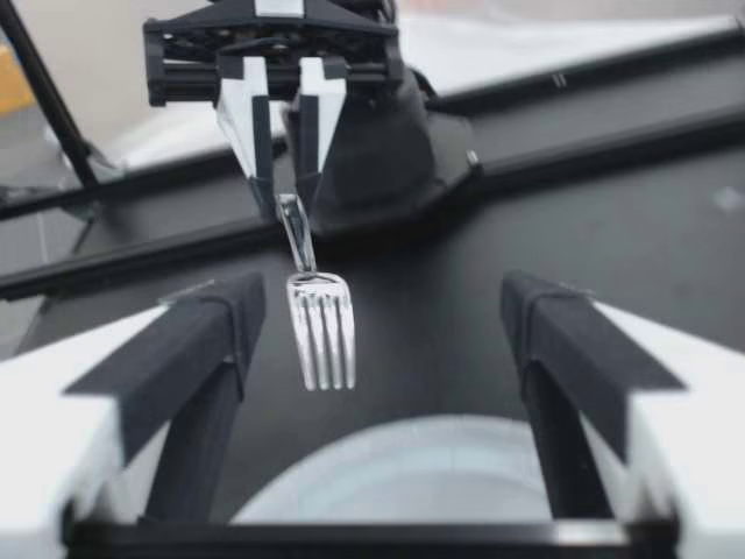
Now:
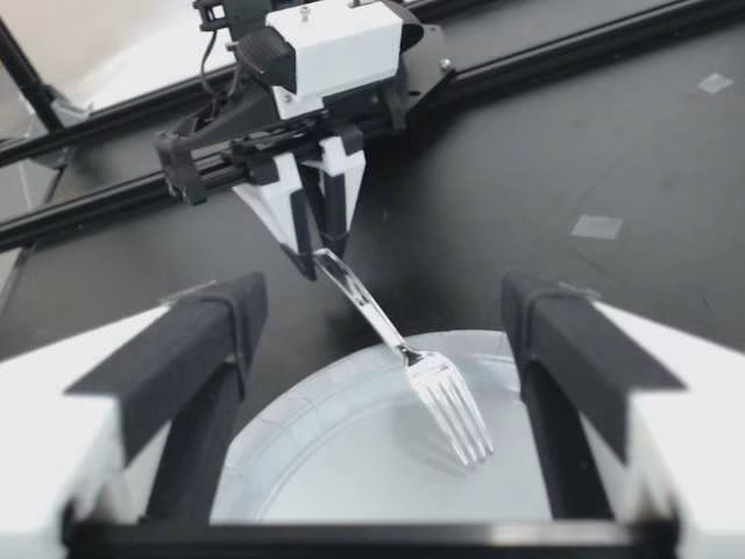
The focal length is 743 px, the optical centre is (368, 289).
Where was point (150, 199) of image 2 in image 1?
[177, 260]
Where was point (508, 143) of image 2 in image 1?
[526, 238]
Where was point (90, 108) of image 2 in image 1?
[125, 166]
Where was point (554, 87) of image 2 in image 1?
[574, 188]
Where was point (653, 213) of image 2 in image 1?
[663, 319]
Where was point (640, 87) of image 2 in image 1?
[657, 195]
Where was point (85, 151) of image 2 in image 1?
[116, 208]
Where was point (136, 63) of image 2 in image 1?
[174, 127]
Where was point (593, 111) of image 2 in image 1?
[610, 214]
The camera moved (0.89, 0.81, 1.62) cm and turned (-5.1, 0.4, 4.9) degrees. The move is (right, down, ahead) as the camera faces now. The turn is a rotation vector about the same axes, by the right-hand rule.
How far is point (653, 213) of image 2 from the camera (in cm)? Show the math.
Same point in image 1: (663, 319)
Lens distortion: small
Corrected for the turn = (663, 319) rotated by (5.1, -0.4, -4.9) degrees = (656, 228)
Disparity in y = 228 - 213 = 15 px
Pixels from centre = 228 - 289 = -61 px
Depth = (focal length · move down - pixels from centre · move ahead) / disparity = (743 · 0.81 - (-61) · 1.62) / 15 = (601.83 - (-98.82)) / 15 = 700.65 / 15 = 46.7 cm
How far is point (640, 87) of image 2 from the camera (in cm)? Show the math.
Same point in image 1: (657, 195)
Lens distortion: small
Corrected for the turn = (657, 195) rotated by (5.1, -0.4, -4.9) degrees = (644, 103)
Disparity in y = 103 - 87 = 16 px
Pixels from centre = 103 - 289 = -186 px
Depth = (focal length · move down - pixels from centre · move ahead) / disparity = (743 · 0.81 - (-186) · 1.62) / 16 = (601.83 - (-301.32)) / 16 = 903.15 / 16 = 56.4 cm
